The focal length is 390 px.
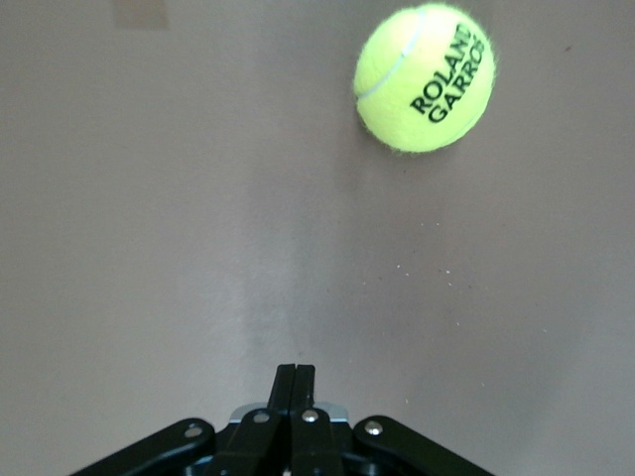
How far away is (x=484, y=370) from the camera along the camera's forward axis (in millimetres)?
312

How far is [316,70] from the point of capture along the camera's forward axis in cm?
22.1

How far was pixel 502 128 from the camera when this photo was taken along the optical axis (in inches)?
9.23

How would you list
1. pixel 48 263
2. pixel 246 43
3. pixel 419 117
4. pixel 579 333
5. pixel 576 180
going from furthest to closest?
1. pixel 579 333
2. pixel 48 263
3. pixel 576 180
4. pixel 246 43
5. pixel 419 117

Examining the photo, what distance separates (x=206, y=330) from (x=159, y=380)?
68 mm

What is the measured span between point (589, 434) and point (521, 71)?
0.324 meters

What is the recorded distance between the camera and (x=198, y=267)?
0.273 meters

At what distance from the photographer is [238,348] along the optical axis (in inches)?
11.94

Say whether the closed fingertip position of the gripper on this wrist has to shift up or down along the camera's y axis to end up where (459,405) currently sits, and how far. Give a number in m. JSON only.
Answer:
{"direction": "down", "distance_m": 0.078}

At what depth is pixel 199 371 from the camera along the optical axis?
1.027ft

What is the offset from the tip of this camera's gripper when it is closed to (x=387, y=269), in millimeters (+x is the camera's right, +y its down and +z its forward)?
(58, -43, 110)

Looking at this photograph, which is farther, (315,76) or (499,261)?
(499,261)

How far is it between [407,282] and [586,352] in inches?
6.46

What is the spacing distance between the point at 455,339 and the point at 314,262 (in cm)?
13.0

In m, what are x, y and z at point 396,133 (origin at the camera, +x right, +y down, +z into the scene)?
(0.037, -0.053, 0.185)

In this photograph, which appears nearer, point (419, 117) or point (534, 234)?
point (419, 117)

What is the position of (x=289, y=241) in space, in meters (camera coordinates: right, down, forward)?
(-0.022, -0.001, 0.265)

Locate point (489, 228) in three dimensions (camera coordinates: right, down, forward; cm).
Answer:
(11.5, -0.9, 26.2)

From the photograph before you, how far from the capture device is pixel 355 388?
0.320 m

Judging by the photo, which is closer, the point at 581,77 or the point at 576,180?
the point at 581,77

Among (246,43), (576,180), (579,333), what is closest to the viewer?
(246,43)

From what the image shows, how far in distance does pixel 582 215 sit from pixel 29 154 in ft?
1.192

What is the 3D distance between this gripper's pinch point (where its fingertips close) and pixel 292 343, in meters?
0.138

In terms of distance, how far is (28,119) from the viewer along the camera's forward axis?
0.232 m

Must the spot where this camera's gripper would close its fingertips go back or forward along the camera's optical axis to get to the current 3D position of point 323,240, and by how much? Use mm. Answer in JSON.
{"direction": "forward", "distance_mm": 101}

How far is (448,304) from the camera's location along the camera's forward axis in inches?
11.29

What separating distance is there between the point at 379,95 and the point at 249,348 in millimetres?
214
